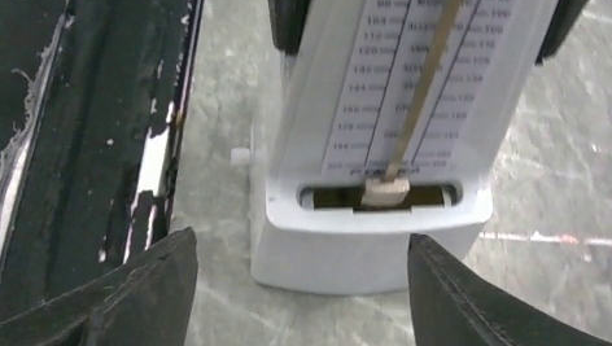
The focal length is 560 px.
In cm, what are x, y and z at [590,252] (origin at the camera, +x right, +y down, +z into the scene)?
(13.4, 3.7, 26.0)

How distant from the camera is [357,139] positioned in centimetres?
16.8

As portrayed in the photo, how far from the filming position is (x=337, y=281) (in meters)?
0.229

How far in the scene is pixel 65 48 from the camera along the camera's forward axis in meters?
0.281

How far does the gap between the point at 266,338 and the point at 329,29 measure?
150 millimetres

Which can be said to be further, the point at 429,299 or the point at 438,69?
the point at 438,69

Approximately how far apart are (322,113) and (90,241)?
143mm

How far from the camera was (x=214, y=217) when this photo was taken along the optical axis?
0.257m

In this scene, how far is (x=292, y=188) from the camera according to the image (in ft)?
0.623

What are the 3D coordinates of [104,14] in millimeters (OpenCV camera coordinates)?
(-103, -81, 291)

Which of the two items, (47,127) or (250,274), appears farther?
(47,127)

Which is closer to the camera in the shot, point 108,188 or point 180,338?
point 180,338

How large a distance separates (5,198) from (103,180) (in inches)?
1.64

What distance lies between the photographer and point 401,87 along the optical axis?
0.147 metres

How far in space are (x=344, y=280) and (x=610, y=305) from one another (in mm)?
126

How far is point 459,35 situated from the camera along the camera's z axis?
13.3cm

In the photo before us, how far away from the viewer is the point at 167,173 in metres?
0.263

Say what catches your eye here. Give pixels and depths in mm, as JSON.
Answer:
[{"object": "metronome", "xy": [397, 64], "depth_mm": 139}]
